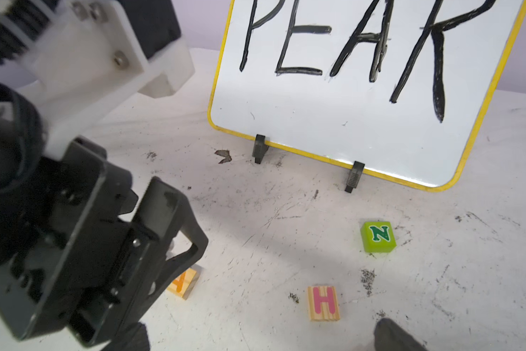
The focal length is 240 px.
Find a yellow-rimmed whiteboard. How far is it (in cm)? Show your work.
Location: (345, 111)
Opposite edges: (212, 90), (494, 90)
Span in the image = 494 − 212 = 282 px
True span ≈ 35.6 cm
Depth = focal length × true span / span in the image = 240 × 35.6 / 282 = 30.3 cm
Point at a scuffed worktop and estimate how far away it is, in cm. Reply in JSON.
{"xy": [473, 284], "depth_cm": 25.6}
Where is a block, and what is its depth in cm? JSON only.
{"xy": [184, 283], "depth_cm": 26.5}
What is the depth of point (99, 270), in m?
0.099
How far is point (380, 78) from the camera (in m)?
0.296
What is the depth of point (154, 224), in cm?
10.9
